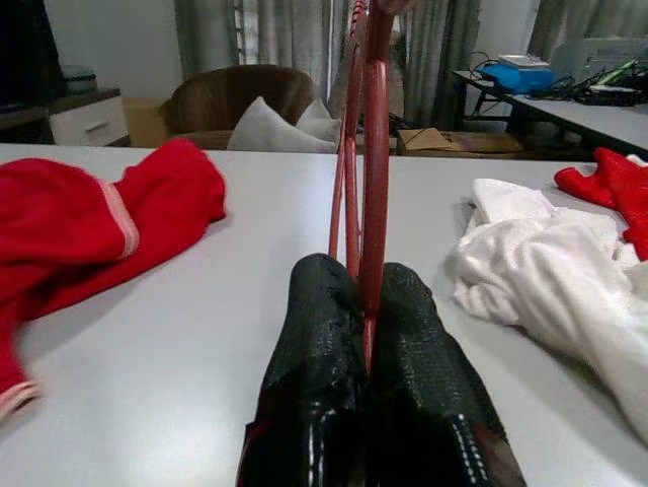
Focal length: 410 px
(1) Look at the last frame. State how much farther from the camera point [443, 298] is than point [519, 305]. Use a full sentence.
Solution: The depth gap between point [519, 305] and the farther point [443, 298] is 1.8 inches.
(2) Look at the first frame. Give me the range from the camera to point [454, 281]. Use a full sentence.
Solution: Seen from the camera, point [454, 281] lies at a depth of 14.0 inches.
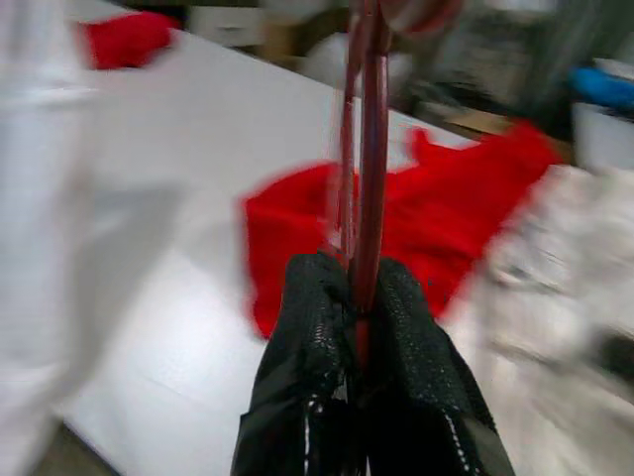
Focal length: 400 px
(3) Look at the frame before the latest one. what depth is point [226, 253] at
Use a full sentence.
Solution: The distance from the camera to point [226, 253] comes out to 15.3 inches.
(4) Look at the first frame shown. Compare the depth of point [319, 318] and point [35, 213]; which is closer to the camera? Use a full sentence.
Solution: Between point [319, 318] and point [35, 213], the lens is nearest to point [319, 318].
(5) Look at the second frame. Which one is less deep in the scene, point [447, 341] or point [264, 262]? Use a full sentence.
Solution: Comparing point [447, 341] with point [264, 262], the nearer to the camera is point [447, 341].
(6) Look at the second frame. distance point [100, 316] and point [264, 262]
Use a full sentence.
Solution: Measured in 3D, the distance from point [100, 316] to point [264, 262] is 4.4 inches.
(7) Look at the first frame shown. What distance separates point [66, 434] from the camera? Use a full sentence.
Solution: Point [66, 434] sits 8.5 inches from the camera.
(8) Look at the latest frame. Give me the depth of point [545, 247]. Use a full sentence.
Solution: Along the camera's viewing axis, point [545, 247] is 13.6 inches out.
